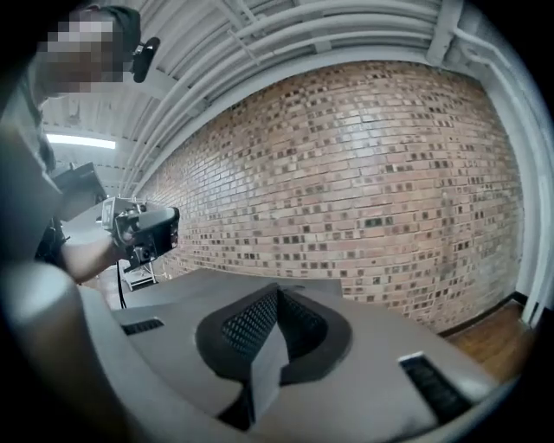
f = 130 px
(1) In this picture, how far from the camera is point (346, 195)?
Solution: 728 millimetres
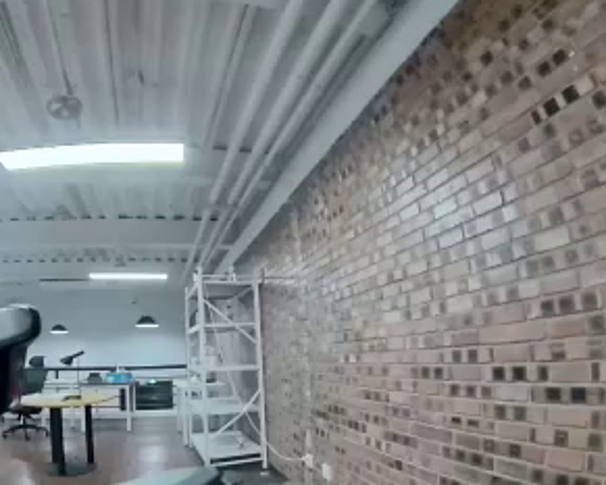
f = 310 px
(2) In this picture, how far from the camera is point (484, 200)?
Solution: 1107 millimetres
